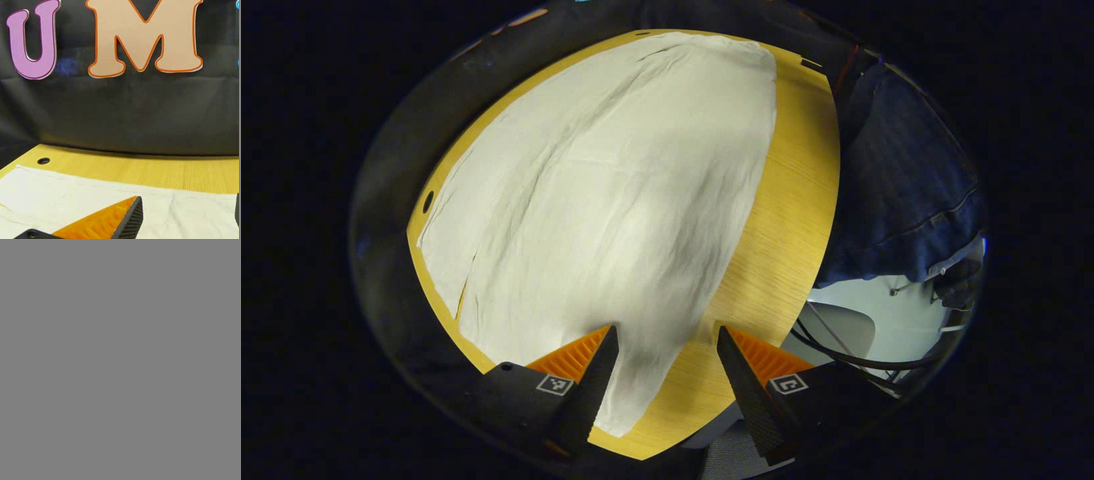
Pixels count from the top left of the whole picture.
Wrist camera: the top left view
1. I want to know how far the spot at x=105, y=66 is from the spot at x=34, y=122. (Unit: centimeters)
37.1 cm
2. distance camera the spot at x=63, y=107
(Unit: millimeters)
637 mm
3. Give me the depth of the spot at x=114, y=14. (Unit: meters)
0.491 m
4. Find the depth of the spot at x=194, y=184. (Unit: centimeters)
45.7 cm
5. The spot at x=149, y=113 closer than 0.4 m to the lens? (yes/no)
No
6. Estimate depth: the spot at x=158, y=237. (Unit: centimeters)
31.6 cm
